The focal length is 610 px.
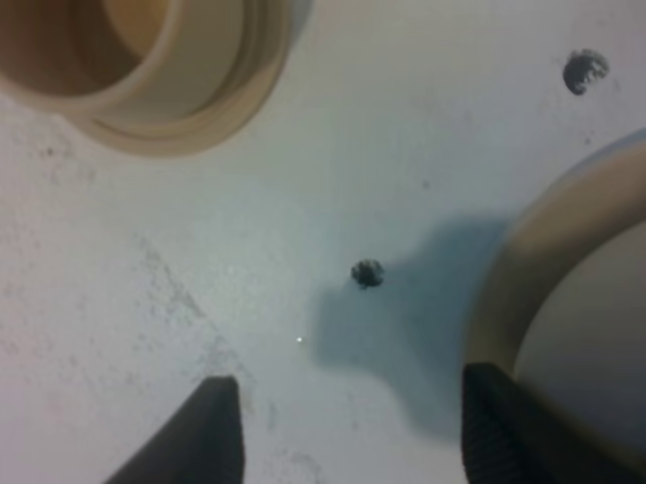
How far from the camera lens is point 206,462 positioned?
92 mm

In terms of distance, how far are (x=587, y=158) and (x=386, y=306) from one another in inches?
2.37

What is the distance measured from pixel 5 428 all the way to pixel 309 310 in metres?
0.106

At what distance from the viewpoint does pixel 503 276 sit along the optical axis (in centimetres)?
14.6

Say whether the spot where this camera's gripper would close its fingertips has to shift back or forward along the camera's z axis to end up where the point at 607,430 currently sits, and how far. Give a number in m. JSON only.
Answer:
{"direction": "back", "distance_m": 0.023}

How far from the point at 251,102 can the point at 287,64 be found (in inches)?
0.52

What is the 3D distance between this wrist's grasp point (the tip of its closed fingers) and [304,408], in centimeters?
5.3

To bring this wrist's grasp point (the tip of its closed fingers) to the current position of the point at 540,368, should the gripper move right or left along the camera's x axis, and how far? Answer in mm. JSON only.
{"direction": "right", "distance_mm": 36}

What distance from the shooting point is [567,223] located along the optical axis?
133mm

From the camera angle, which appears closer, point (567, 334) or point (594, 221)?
point (567, 334)

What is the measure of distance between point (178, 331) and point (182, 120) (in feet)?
0.193

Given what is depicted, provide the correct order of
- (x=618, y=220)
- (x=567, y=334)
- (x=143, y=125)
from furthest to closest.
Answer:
(x=143, y=125), (x=618, y=220), (x=567, y=334)

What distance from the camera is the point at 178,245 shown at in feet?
0.561

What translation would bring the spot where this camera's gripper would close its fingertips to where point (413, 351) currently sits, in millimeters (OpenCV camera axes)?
(21, -2, 41)

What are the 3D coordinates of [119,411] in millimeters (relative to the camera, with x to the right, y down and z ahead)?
(-60, 50, 182)

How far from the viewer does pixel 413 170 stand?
15.5cm

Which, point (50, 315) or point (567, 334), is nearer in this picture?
point (567, 334)

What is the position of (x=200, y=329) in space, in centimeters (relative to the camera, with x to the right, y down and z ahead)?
(-3.5, 2.4, 17.3)

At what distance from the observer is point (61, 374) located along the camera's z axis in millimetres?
185

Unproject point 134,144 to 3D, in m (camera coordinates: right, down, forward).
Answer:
(-0.051, -0.027, 0.166)

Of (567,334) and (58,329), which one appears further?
(58,329)

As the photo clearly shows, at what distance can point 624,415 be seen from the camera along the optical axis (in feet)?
0.314

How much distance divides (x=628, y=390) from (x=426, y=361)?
68mm

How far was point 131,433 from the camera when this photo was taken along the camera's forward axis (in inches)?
7.18

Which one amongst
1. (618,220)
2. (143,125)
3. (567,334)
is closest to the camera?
(567,334)

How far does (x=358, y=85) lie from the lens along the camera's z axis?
0.155 m
